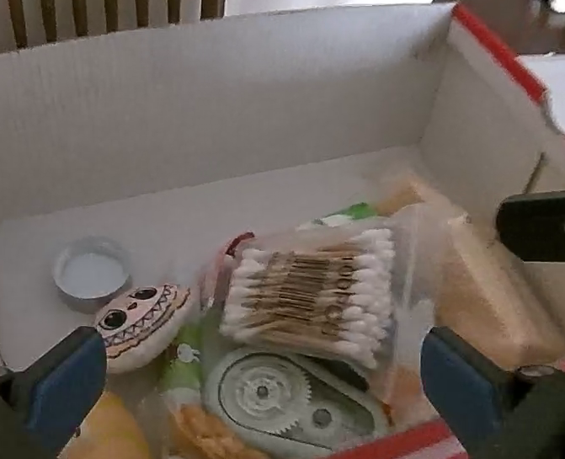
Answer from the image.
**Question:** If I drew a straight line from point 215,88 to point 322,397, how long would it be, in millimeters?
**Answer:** Looks like 163 millimeters.

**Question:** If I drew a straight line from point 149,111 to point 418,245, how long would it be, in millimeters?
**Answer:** Looks like 149 millimeters.

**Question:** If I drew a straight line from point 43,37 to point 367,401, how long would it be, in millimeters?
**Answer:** Looks like 933 millimeters.

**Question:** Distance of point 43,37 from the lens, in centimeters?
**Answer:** Approximately 97.6 centimeters.

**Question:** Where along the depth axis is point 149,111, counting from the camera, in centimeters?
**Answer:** Close to 31.1 centimeters.

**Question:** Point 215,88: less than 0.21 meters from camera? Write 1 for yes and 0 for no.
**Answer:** 0

